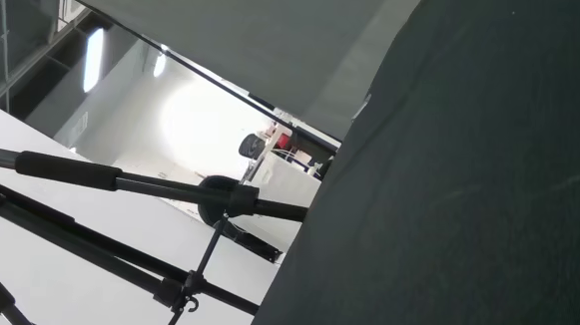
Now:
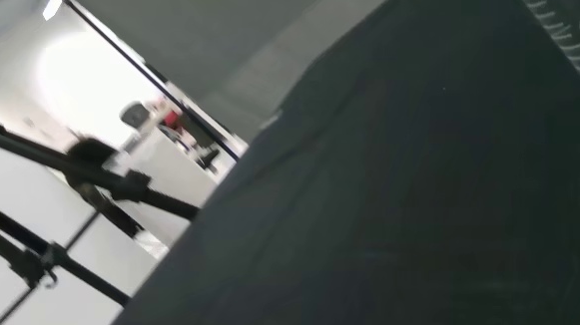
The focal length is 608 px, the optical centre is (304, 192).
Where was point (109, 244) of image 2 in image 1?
[250, 269]
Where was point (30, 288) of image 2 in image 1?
[176, 315]
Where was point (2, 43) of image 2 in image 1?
[124, 109]
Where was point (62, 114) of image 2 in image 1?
[188, 160]
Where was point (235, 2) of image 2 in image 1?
[315, 9]
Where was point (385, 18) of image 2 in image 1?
out of view
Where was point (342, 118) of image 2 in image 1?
[424, 76]
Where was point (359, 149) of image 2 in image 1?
[442, 97]
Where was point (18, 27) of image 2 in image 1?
[135, 91]
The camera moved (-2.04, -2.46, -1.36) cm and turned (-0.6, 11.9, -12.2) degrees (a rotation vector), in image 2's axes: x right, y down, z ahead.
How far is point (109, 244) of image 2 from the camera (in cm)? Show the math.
Match in image 1: (250, 269)
Lens distortion: small
Without the rotation = (250, 269) rotated by (0.6, -11.9, 12.2) degrees = (104, 238)
Shift in y = 238 - 244 = -6 px, too small to triangulate
Estimated depth ~ 264.2 cm
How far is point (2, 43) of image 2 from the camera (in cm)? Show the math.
Match in image 1: (124, 109)
Lens distortion: small
Without the rotation = (124, 109) rotated by (0.6, -11.9, 12.2) degrees = (1, 42)
Shift in x = 1 - 2 = -1 px, too small to triangulate
Estimated depth ~ 688.6 cm
